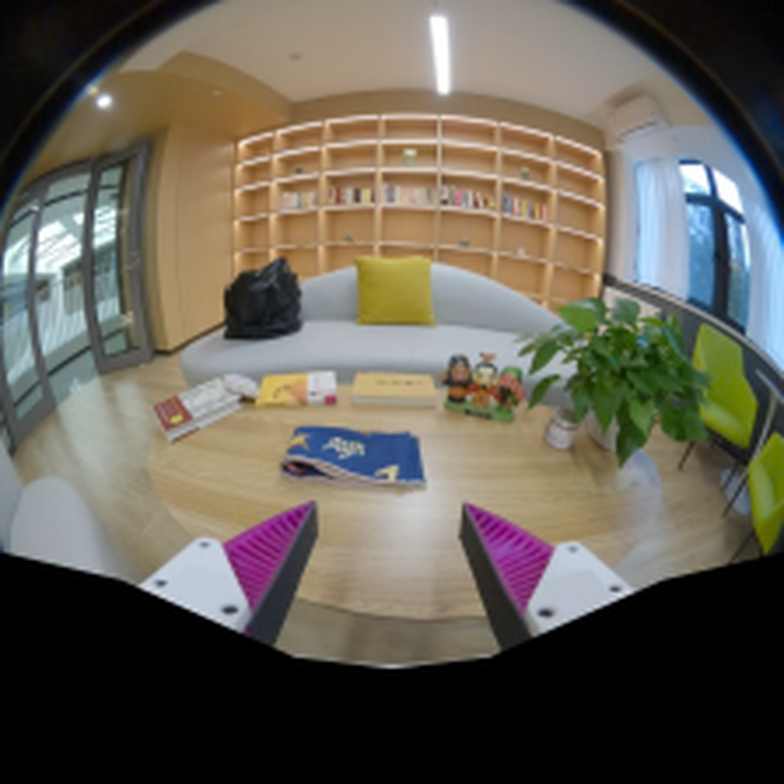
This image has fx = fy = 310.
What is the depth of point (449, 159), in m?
2.287
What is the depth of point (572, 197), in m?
2.173
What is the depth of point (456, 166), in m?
2.319
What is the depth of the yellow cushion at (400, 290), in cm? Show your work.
Actual span ≈ 36.3 cm
Edge pixels: (358, 290), (428, 290)
Apparent span = 428 − 358 = 70 px
Distance = focal length × actual span / apparent span = 310 × 36.3 / 70 = 160.8 cm
